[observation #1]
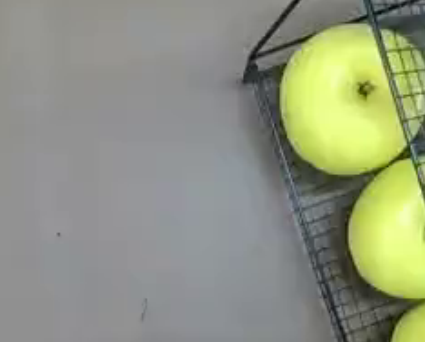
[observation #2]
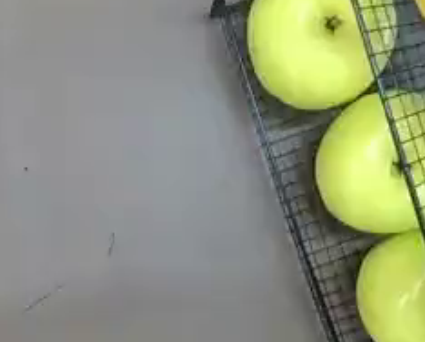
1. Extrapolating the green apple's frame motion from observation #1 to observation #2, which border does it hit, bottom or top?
top
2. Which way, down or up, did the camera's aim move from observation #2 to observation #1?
up
